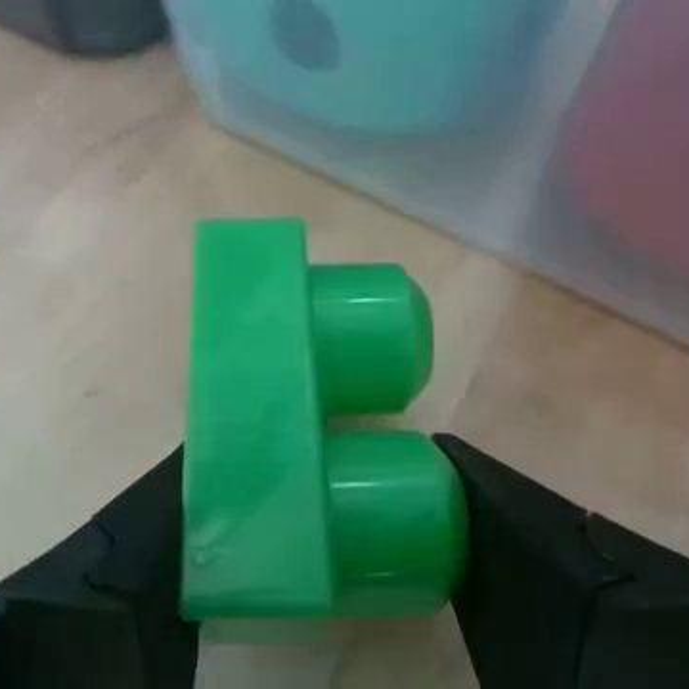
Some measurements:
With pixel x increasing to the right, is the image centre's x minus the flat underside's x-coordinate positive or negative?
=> positive
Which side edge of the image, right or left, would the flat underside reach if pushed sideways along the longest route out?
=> right
